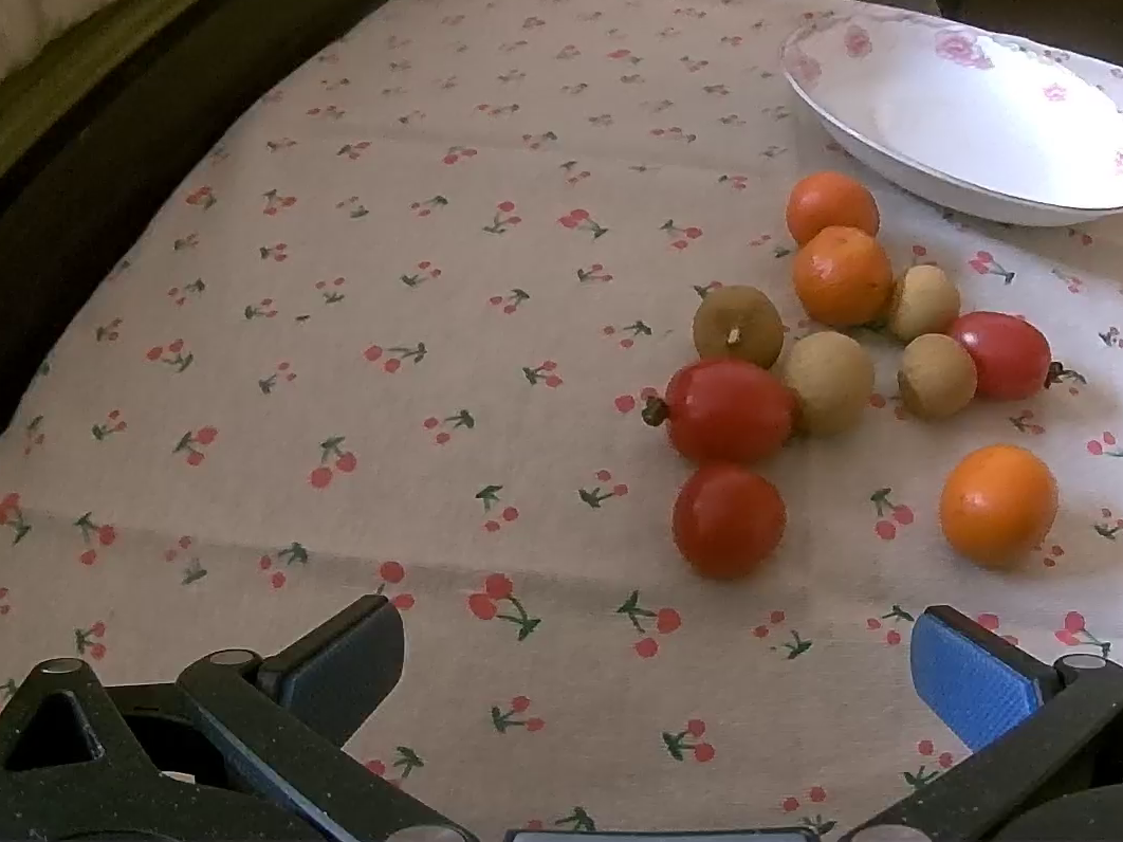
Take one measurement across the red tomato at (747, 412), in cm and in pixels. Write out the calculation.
Real span ≈ 3.6 cm
Edges: (667, 414), (796, 411)
Apparent span = √((796 − 667)² + (414 − 411)²) = 129 px
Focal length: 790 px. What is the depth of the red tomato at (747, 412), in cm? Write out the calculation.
Depth = focal length × real span ÷ apparent span = 790 × 3.6 ÷ 129 = 22.0 cm
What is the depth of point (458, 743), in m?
0.17
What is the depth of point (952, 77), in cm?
38.0
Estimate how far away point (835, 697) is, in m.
0.19
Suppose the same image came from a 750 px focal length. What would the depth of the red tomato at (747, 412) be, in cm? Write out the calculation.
Depth = focal length × real span ÷ apparent span = 750 × 3.6 ÷ 129 = 20.9 cm
